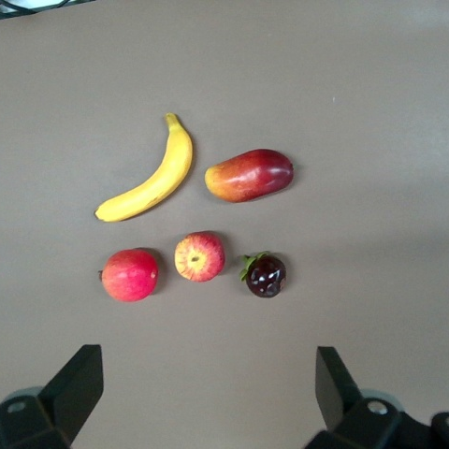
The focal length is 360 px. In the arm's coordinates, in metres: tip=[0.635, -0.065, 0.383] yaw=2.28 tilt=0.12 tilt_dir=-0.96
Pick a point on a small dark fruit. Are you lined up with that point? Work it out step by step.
Small dark fruit: pixel (263, 273)
Spot straight below the gripper: (255, 249)
Offset right in the picture: about 0.013 m
Offset up in the picture: about -0.027 m
Picture right, in the arm's axes = (cos(yaw), sin(yaw)) = (cos(2.28), sin(2.28)) = (-0.651, 0.759)
Picture up, in the arm's axes = (-sin(yaw), cos(yaw)) = (-0.759, -0.651)
Move = offset right * picture right + offset up * picture up = 0.013 * (-0.651, 0.759) + (-0.027) * (-0.759, -0.651) = (0.012, 0.027) m
Target = tip + move = (0.635, -0.065) + (0.012, 0.027) = (0.647, -0.038) m
Length of the move = sqrt(0.012^2 + 0.027^2) = 0.030 m
Lined up (within 0.02 m)? 0.030 >= 0.02, so no
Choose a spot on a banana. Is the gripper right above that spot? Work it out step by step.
Banana: pixel (123, 206)
Spot straight below the gripper: (255, 249)
Offset right in the picture: about -0.188 m
Offset up in the picture: about 0.070 m
Picture right, in the arm's axes = (cos(yaw), sin(yaw)) = (cos(2.28), sin(2.28)) = (-0.651, 0.759)
Picture up, in the arm's axes = (-sin(yaw), cos(yaw)) = (-0.759, -0.651)
Move = offset right * picture right + offset up * picture up = -0.188 * (-0.651, 0.759) + 0.070 * (-0.759, -0.651) = (0.069, -0.188) m
Target = tip + move = (0.635, -0.065) + (0.069, -0.188) = (0.704, -0.253) m
Length of the move = sqrt(0.069^2 + (-0.188)^2) = 0.200 m
Lined up (within 0.02 m)? 0.200 >= 0.02, so no
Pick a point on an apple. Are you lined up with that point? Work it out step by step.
Apple: pixel (198, 253)
Spot straight below the gripper: (255, 249)
Offset right in the picture: about -0.073 m
Offset up in the picture: about 0.004 m
Picture right, in the arm's axes = (cos(yaw), sin(yaw)) = (cos(2.28), sin(2.28)) = (-0.651, 0.759)
Picture up, in the arm's axes = (-sin(yaw), cos(yaw)) = (-0.759, -0.651)
Move = offset right * picture right + offset up * picture up = -0.073 * (-0.651, 0.759) + 0.004 * (-0.759, -0.651) = (0.044, -0.058) m
Target = tip + move = (0.635, -0.065) + (0.044, -0.058) = (0.679, -0.123) m
Length of the move = sqrt(0.044^2 + (-0.058)^2) = 0.073 m
Lined up (within 0.02 m)? 0.073 >= 0.02, so no
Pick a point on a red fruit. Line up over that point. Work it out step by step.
Red fruit: pixel (254, 173)
Spot straight below the gripper: (255, 249)
Offset right in the picture: about 0.005 m
Offset up in the picture: about 0.109 m
Picture right, in the arm's axes = (cos(yaw), sin(yaw)) = (cos(2.28), sin(2.28)) = (-0.651, 0.759)
Picture up, in the arm's axes = (-sin(yaw), cos(yaw)) = (-0.759, -0.651)
Move = offset right * picture right + offset up * picture up = 0.005 * (-0.651, 0.759) + 0.109 * (-0.759, -0.651) = (-0.086, -0.067) m
Target = tip + move = (0.635, -0.065) + (-0.086, -0.067) = (0.549, -0.132) m
Length of the move = sqrt((-0.086)^2 + (-0.067)^2) = 0.109 m
Already lined up (within 0.02 m)? 0.109 >= 0.02, so no
